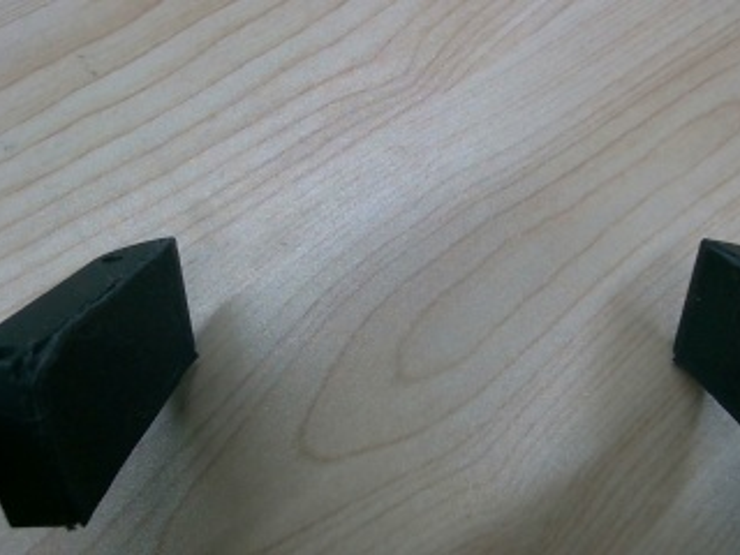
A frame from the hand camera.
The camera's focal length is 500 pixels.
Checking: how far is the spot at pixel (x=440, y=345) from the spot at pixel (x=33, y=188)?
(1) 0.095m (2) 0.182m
1

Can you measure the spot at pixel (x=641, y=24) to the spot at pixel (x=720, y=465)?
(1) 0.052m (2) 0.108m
2

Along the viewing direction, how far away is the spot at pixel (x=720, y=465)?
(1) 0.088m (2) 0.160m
1

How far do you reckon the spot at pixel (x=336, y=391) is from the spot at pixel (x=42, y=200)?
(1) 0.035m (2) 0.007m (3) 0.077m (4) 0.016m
3

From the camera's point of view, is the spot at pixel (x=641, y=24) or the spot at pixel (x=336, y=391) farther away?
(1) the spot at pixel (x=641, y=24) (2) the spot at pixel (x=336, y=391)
1

